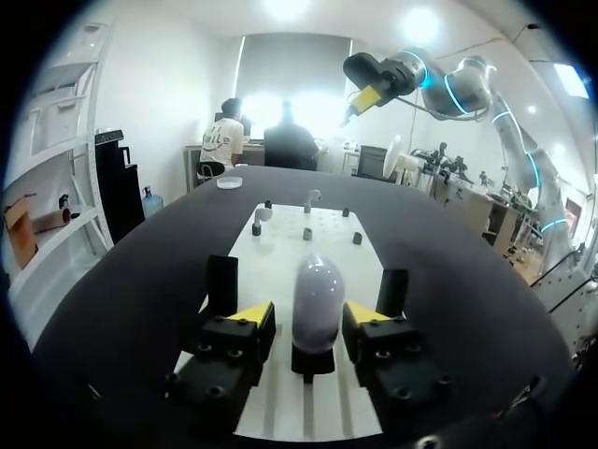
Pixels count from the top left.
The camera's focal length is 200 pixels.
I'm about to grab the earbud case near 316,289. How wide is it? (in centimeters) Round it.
Approx. 2 centimeters

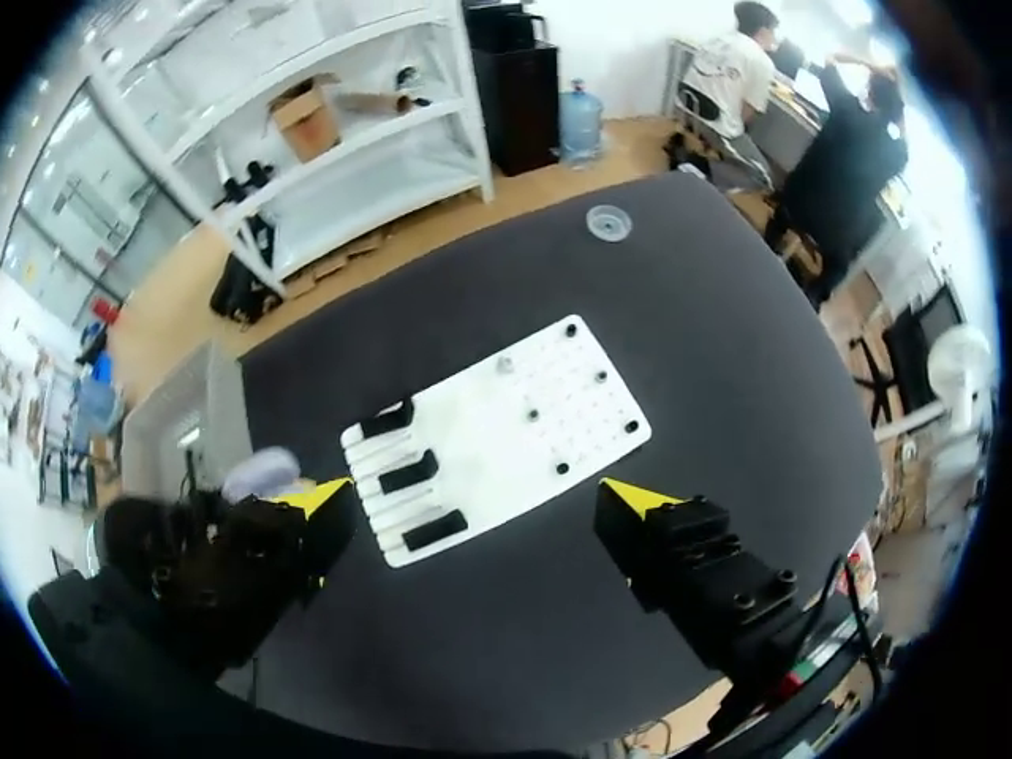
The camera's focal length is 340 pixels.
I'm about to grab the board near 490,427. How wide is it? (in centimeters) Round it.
Approx. 16 centimeters

